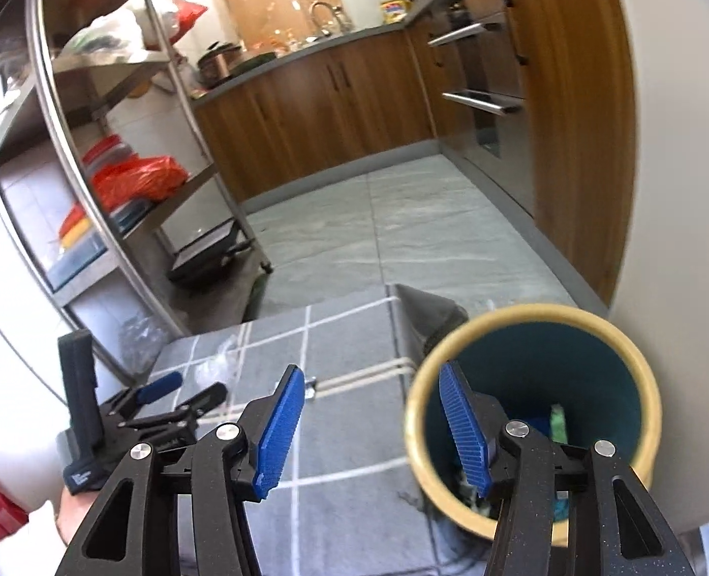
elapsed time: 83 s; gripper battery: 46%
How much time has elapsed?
83 s
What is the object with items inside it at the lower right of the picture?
It is a bin with a tan rim.
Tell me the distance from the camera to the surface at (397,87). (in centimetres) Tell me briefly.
Maybe 137.8 cm.
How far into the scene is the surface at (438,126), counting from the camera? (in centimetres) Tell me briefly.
About 139.8 cm from the camera.
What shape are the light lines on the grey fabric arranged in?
A grid of rectangles
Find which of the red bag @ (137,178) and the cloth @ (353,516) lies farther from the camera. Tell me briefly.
The red bag is the farther one.
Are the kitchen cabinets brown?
Yes, they are brown.
